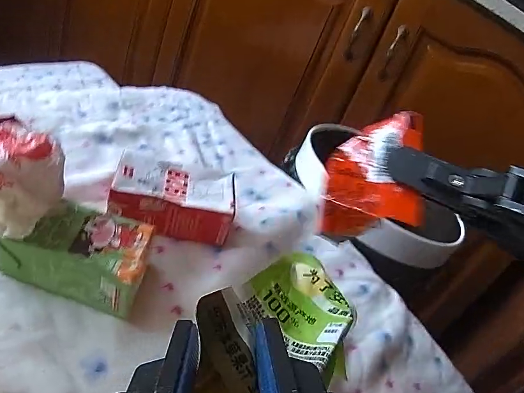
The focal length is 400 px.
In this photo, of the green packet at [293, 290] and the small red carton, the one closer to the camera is the green packet.
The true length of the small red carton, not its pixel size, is 8 cm.
